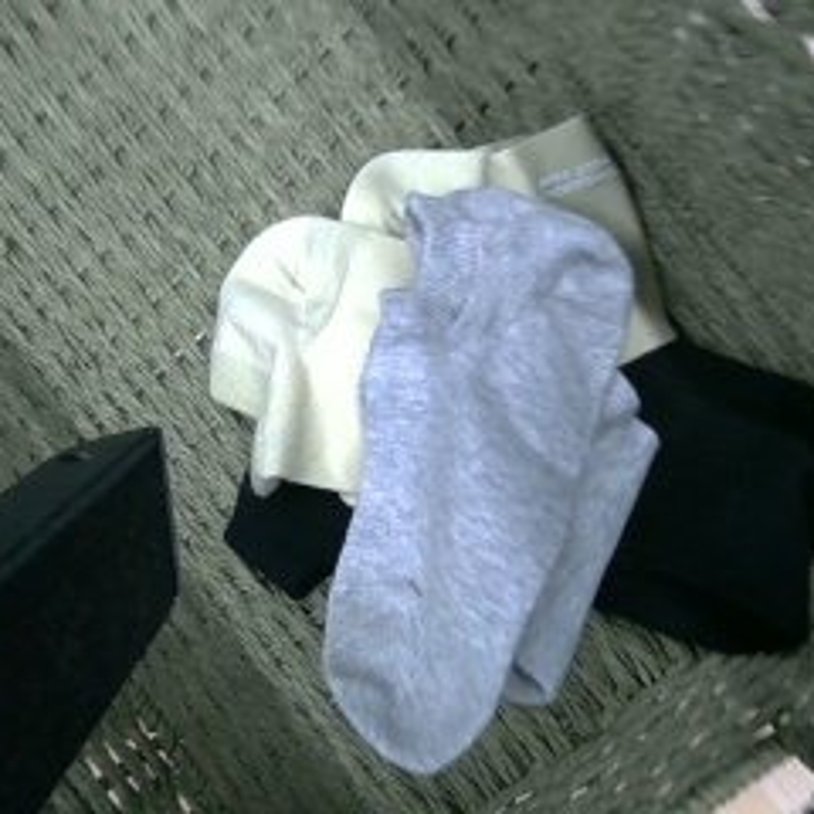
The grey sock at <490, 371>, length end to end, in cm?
14.7 centimetres
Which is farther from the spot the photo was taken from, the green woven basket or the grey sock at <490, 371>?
the green woven basket
